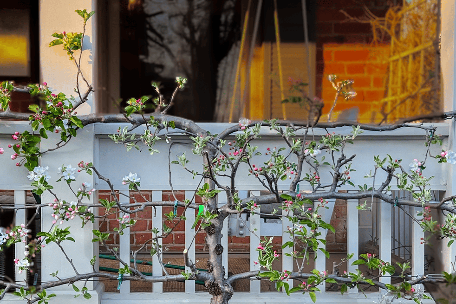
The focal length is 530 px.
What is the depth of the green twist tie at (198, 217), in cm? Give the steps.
Endpoints: (201, 204), (193, 228)
Real size ≈ 10.6 cm
Apparent size = √((201 − 193)² + (228 − 204)²) = 25 px
Distance = focal length × real size / apparent size = 530 × 10.6 / 25 = 224.7 cm
